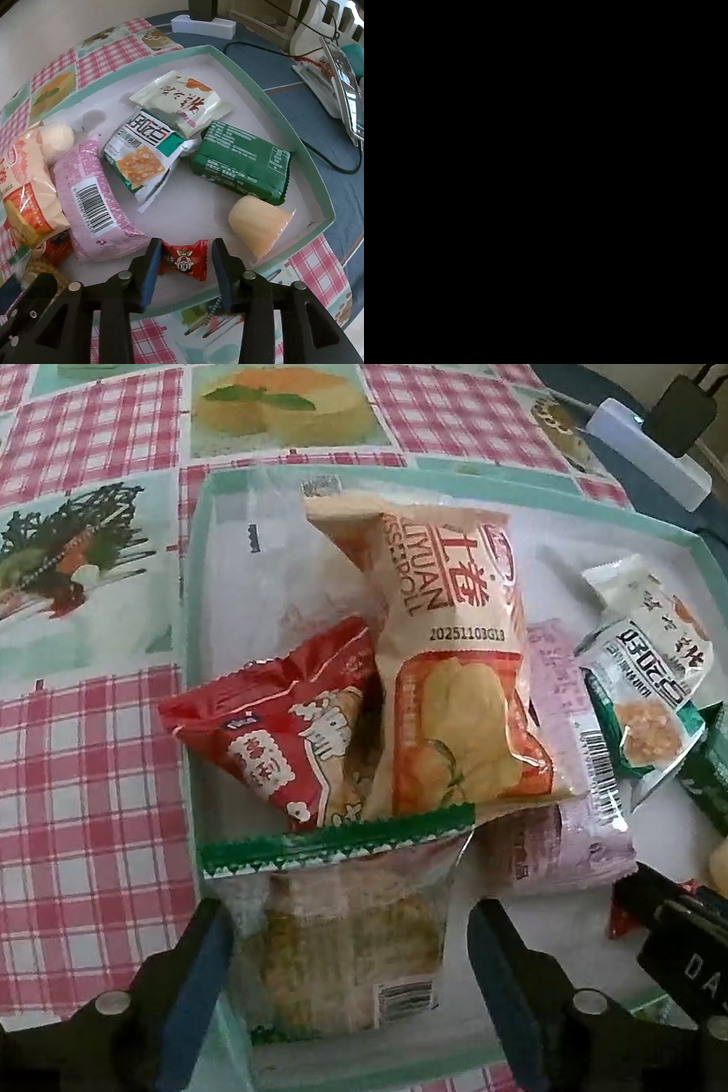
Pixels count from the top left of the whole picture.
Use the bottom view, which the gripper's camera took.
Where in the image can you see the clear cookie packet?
(349,937)

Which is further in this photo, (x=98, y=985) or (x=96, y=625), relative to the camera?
(x=96, y=625)

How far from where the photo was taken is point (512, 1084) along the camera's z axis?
132 millimetres

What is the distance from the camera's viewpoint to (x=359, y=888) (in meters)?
0.110

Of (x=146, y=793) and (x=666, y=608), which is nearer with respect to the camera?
(x=146, y=793)

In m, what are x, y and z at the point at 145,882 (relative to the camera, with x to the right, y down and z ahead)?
(-0.072, 0.049, 0.141)

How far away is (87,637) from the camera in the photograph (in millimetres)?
170

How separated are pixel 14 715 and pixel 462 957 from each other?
0.620 feet

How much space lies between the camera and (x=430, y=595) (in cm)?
10.9

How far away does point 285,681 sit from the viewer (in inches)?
5.20

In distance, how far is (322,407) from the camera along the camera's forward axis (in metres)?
0.250

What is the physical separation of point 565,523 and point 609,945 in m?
0.209

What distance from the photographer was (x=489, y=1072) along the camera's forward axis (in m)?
0.134

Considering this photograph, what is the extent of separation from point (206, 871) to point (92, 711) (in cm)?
9.1

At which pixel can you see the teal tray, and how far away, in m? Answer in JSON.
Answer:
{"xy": [696, 549], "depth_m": 0.240}

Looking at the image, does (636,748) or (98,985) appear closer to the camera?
(98,985)

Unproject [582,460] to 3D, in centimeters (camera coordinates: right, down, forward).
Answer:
(15.7, -19.7, 28.6)

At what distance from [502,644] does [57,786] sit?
0.150 meters

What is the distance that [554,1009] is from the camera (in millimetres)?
69
